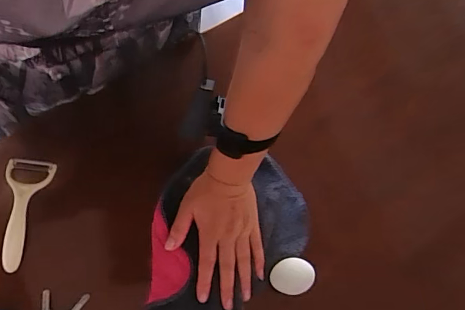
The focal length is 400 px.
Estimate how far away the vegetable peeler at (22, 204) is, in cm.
48.4
